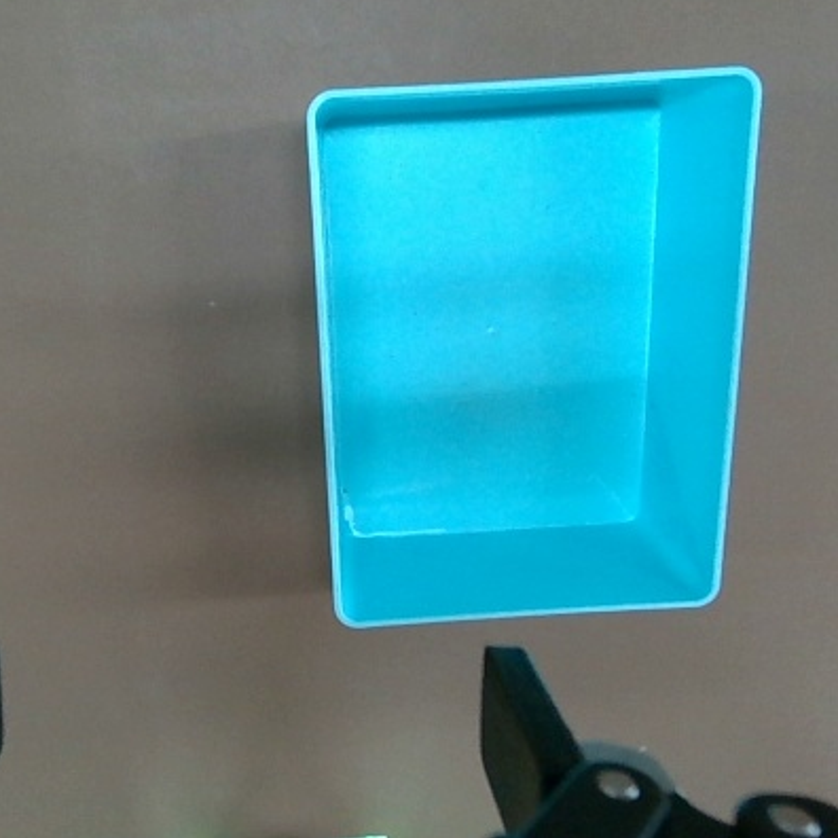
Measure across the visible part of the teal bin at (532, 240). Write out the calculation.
True span ≈ 25.7 cm
Edge pixels: (322, 358), (739, 336)
Span in the image = sqrt((739 - 322)^2 + (358 - 336)^2) = 418 px
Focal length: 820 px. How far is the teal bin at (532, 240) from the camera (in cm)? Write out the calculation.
Distance = focal length * true span / span in the image = 820 * 25.7 / 418 = 50.4 cm
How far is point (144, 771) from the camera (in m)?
0.66
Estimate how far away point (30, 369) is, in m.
0.57
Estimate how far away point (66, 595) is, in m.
0.62
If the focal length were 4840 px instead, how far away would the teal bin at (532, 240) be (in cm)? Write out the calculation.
Distance = focal length * true span / span in the image = 4840 * 25.7 / 418 = 297.6 cm
